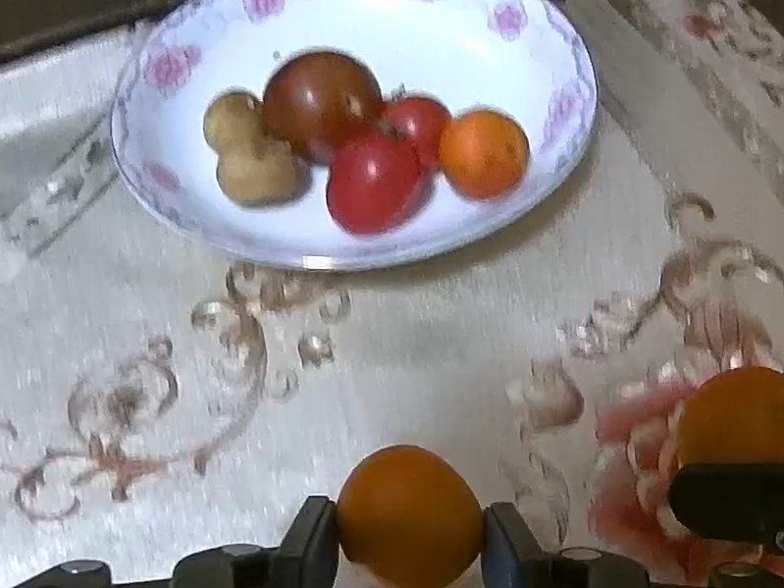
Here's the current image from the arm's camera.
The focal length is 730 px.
Prompt: In this image, which is closer: the smooth round orange fruit or the brown lumpy fruits?
Response: The smooth round orange fruit is the nearer one.

Prompt: Let's figure out how wide the smooth round orange fruit is.
Response: Best guess: 0.030 m.

Prompt: Roughly how far is the brown lumpy fruits at [251, 151] from the smooth round orange fruit at [410, 520] in the actual scene?
Response: About 0.149 m, straight-line.

